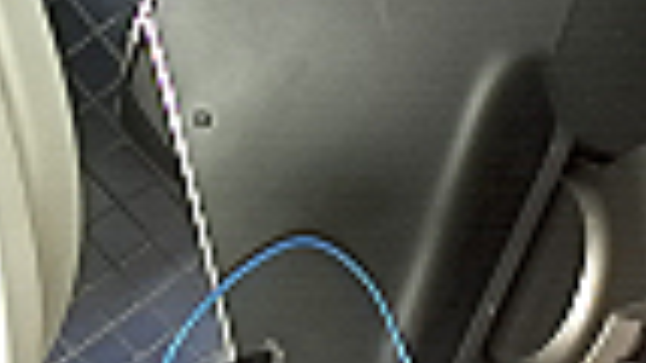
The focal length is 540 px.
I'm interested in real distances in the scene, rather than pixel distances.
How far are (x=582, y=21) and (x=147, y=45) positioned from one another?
274 mm

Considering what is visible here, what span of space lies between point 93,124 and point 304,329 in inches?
15.80

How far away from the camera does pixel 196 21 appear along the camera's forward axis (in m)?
0.287

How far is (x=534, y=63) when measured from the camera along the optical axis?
0.306 metres

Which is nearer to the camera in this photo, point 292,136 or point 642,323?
point 642,323

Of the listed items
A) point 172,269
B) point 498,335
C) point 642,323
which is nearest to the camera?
point 642,323

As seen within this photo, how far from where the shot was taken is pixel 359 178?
311 mm

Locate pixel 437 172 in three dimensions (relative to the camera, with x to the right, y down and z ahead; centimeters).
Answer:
(6.7, -0.5, 31.5)

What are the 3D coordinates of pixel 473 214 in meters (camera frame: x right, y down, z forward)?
(0.086, 0.019, 0.307)

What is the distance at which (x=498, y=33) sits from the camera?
312 millimetres

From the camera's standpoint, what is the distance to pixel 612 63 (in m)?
0.355

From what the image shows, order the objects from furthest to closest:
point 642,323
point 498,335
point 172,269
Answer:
point 172,269
point 498,335
point 642,323

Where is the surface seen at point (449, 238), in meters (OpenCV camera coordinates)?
(0.074, 0.033, 0.315)

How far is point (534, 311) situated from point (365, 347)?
102 mm

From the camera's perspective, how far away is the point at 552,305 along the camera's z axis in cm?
26.3

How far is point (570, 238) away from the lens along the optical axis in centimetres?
26.5

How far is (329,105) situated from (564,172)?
0.132 m

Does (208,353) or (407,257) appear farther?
(208,353)

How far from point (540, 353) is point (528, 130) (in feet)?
0.380

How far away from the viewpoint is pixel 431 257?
31.8 centimetres

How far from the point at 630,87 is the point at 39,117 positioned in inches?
13.91

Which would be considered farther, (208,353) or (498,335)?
(208,353)

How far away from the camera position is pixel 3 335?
0.177m
